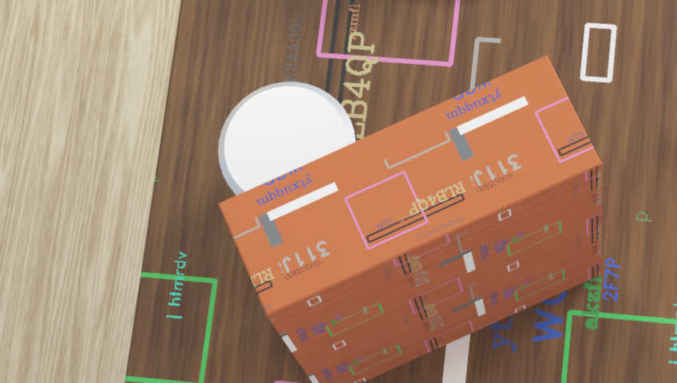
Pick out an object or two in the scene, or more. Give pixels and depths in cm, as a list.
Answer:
- box (425, 227): 98.3 cm

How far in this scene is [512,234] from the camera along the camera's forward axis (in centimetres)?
102.9

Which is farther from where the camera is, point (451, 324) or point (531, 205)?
point (451, 324)

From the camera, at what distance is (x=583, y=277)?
117.3 centimetres

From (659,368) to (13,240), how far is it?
874 mm

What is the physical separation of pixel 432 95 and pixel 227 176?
0.17 m

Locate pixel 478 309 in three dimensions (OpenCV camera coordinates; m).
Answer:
(0.076, 0.064, 1.139)

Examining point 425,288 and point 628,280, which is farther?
point 628,280

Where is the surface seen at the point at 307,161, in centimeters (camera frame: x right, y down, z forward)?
(-1.6, -1.6, 110.9)

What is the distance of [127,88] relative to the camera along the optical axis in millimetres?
1928

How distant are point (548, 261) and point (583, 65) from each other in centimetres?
16.1

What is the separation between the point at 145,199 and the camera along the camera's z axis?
189.6 cm

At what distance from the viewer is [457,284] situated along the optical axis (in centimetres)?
107.3

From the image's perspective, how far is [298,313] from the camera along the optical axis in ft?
3.28

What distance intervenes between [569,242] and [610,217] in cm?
10.9

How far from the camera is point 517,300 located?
3.800 ft

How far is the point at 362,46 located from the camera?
124.1cm

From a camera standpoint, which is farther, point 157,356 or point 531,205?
point 157,356
